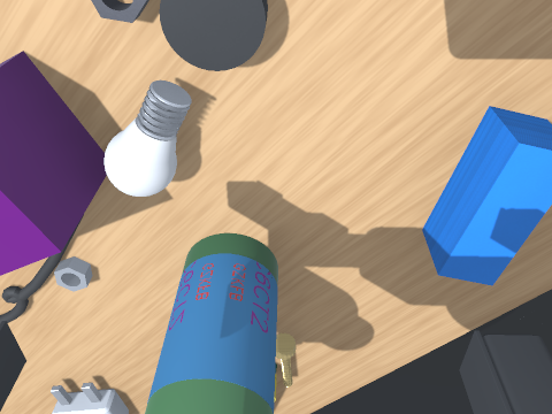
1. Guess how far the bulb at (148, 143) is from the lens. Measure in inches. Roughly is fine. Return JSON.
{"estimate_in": 7}
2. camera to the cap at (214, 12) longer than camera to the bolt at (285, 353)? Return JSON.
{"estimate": false}
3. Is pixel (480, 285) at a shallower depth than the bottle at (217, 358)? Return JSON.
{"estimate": false}
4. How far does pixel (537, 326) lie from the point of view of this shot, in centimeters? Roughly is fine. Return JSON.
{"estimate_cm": 119}
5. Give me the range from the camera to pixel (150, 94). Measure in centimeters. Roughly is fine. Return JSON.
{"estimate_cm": 17}
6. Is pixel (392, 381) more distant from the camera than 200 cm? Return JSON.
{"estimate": false}
